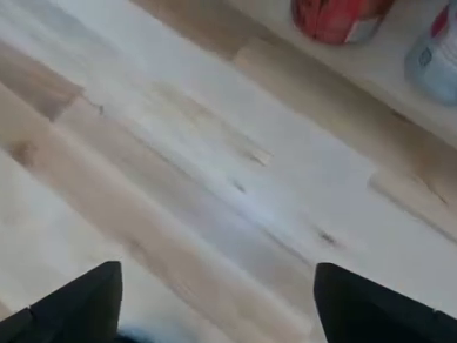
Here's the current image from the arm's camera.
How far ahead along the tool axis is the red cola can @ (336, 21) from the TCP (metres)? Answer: Still 0.175 metres.
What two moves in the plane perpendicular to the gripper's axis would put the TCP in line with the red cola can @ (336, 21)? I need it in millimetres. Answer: The gripper should go 86 millimetres to the right and 86 millimetres up.
